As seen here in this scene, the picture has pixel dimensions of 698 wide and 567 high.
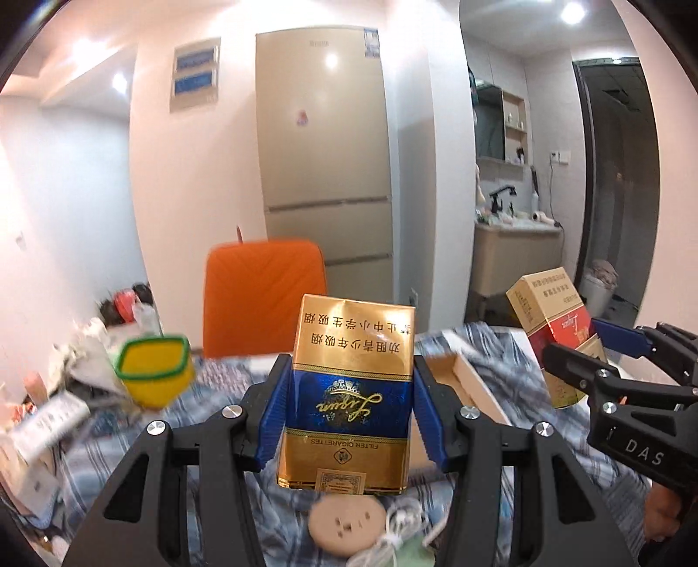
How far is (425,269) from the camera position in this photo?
4.628 feet

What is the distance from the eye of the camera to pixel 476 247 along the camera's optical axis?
4.562 feet

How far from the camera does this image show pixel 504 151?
58.96 inches

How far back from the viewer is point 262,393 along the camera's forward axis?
0.279 feet

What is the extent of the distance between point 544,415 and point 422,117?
4.419 ft

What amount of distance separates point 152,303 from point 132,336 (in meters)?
0.422

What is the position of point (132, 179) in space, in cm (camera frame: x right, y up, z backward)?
(-134.1, 70.0, -115.7)

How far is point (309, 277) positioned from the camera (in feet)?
2.156

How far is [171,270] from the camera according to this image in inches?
56.96

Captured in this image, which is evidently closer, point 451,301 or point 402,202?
point 451,301

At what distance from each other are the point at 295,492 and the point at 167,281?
1688 millimetres

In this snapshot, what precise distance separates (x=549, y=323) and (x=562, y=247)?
6.717 ft

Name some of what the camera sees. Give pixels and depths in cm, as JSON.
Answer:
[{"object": "open cardboard box", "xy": [462, 375], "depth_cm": 39.9}, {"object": "orange chair", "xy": [266, 301], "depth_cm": 68.2}, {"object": "blue plaid cloth", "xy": [196, 414], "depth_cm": 31.7}, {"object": "round beige disc", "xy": [344, 520], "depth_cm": 19.8}, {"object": "fridge", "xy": [327, 174], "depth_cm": 96.9}]

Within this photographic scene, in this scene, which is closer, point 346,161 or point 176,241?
point 346,161

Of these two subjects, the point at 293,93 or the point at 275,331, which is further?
the point at 293,93

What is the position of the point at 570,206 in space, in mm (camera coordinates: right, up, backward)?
(1618, 611, -1368)

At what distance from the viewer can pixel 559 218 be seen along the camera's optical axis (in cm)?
149.2

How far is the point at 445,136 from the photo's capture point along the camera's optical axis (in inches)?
41.67
